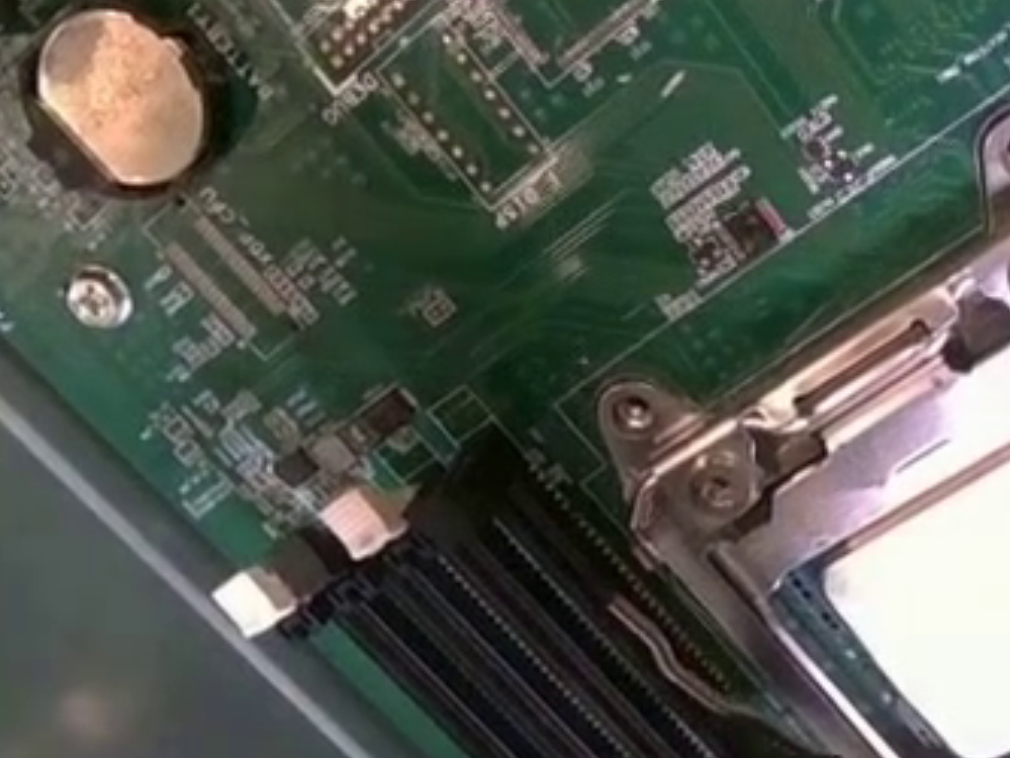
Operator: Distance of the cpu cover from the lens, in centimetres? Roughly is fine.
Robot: 14cm.
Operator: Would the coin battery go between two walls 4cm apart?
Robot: Yes.
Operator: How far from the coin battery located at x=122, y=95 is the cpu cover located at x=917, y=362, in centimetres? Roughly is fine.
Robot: 10cm.
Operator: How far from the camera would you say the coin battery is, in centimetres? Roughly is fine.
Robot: 13cm.
